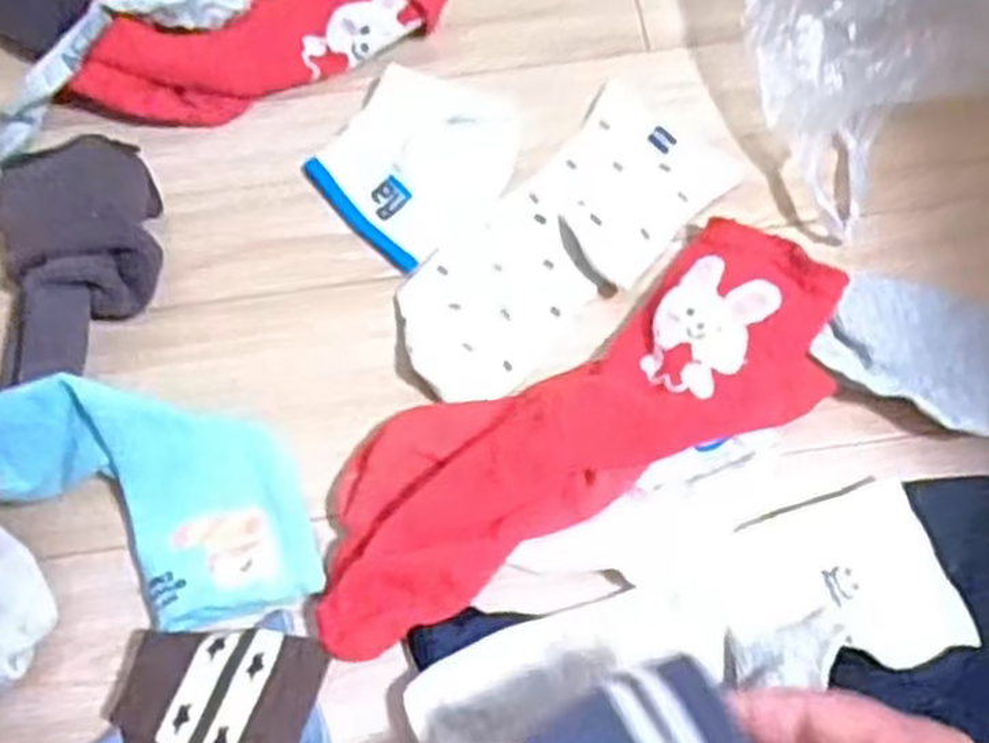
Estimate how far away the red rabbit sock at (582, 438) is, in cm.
47.7
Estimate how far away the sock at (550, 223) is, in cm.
53.5
